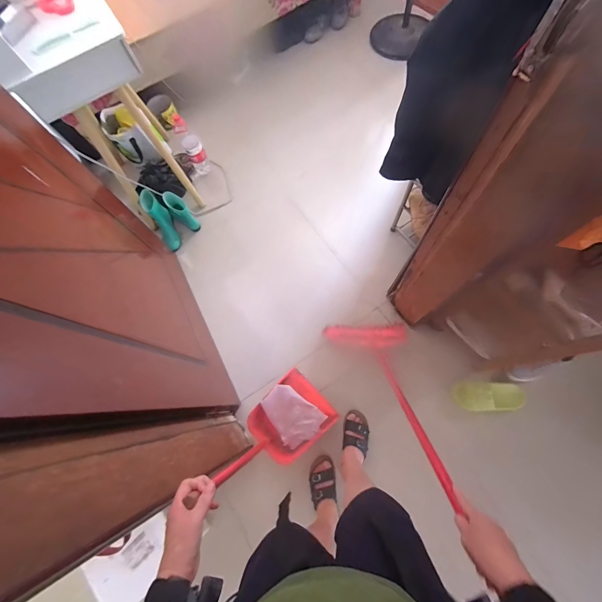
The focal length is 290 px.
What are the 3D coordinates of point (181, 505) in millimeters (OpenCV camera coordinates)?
(-177, 303, 435)

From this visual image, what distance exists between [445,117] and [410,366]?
0.820 meters

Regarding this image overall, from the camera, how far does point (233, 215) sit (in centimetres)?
159.9

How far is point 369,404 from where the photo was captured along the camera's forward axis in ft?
3.600

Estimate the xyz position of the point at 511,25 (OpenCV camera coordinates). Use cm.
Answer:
(38.3, -50.2, 53.5)

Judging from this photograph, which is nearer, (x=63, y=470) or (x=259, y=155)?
(x=63, y=470)

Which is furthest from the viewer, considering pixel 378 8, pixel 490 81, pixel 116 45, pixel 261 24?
pixel 378 8

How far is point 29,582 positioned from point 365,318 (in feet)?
3.834

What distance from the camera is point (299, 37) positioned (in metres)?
1.690

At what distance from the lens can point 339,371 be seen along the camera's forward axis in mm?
1168

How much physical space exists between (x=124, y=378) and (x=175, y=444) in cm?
19.9

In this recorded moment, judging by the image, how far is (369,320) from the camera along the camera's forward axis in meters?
1.286

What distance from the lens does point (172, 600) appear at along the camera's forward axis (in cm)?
36.3

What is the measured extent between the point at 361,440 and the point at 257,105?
173.2 cm

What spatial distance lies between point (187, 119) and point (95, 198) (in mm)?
696

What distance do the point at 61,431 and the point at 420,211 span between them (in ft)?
3.836

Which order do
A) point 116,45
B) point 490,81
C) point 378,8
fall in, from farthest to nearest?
point 378,8
point 116,45
point 490,81

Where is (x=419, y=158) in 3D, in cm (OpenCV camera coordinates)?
(31.1, -37.6, 77.3)

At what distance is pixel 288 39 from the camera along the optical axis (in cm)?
164.4

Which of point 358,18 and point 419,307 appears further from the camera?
point 358,18

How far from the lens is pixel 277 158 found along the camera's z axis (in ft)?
4.997

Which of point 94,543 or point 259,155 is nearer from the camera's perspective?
point 94,543

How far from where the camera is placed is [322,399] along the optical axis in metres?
1.087
